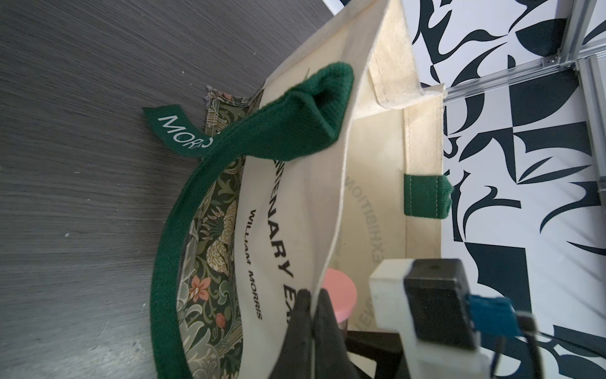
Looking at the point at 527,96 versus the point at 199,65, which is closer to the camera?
the point at 199,65

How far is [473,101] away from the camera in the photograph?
744 millimetres

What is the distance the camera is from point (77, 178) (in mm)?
173

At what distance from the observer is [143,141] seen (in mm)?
209

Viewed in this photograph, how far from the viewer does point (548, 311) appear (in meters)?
0.531

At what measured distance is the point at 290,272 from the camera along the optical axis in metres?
0.106

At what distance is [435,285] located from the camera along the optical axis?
0.334 ft

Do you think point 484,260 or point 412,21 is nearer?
point 412,21

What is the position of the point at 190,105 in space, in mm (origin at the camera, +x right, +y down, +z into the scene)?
(-131, -86, 243)

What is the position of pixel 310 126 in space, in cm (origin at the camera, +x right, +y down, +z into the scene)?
(0.3, -2.1, 8.3)

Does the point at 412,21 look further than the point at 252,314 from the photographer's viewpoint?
Yes

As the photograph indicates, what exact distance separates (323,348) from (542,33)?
90.3 cm

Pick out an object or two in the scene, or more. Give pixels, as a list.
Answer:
- pink hourglass [340,295]

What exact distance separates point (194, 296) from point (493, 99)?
96.4 centimetres

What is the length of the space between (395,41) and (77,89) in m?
0.255

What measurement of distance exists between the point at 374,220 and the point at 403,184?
45mm

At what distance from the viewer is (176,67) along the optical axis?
0.236 metres

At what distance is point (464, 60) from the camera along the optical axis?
670 millimetres
